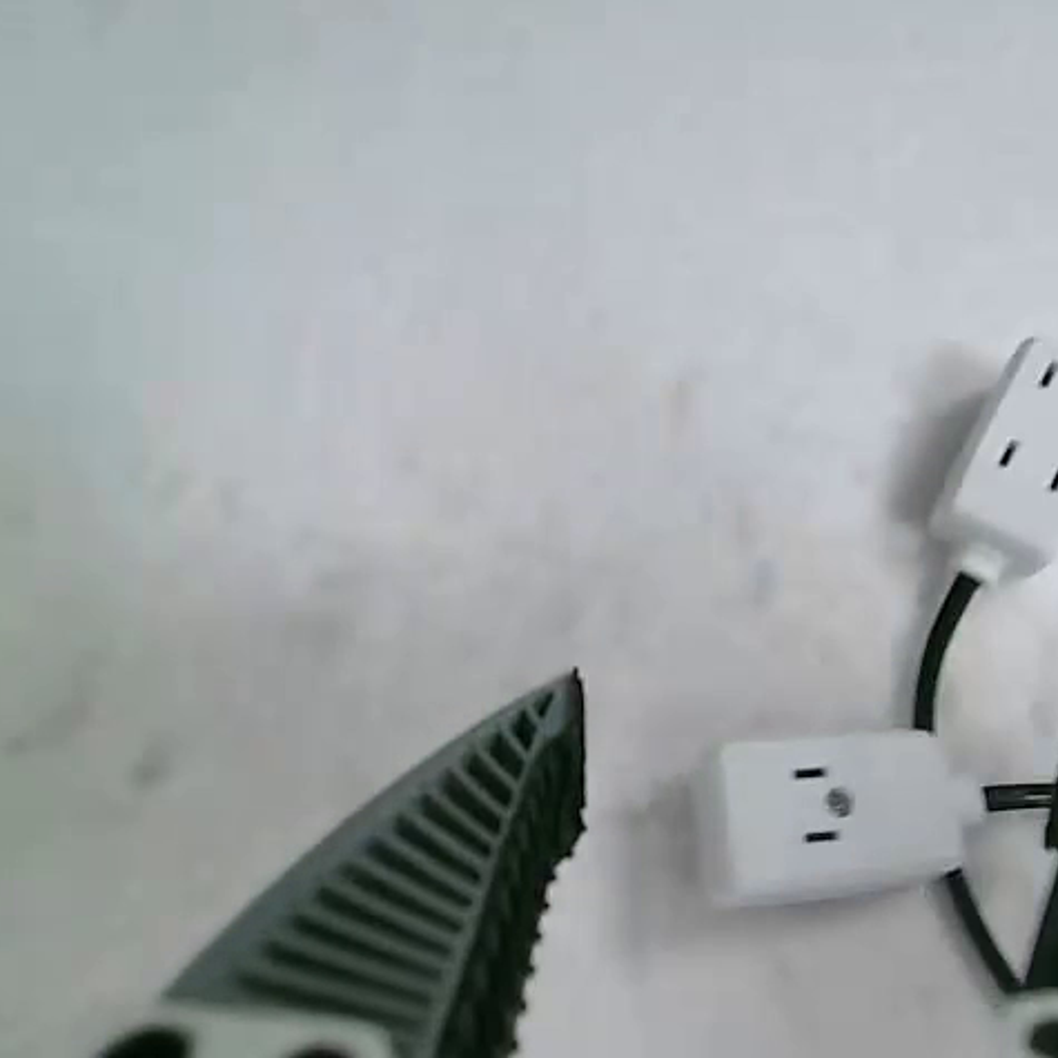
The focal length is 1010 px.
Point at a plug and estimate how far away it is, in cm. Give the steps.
Position in the image: (851, 814)
Edges: (834, 738), (844, 893)
Apparent span = √((844 - 834)² + (893 - 738)²) = 155 px
Physical span ≈ 2.6 cm
Distance = focal length × physical span / apparent span = 1010 × 2.6 / 155 = 16.9 cm
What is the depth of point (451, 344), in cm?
22.1
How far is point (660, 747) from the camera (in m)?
0.196
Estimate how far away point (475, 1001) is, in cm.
8.5
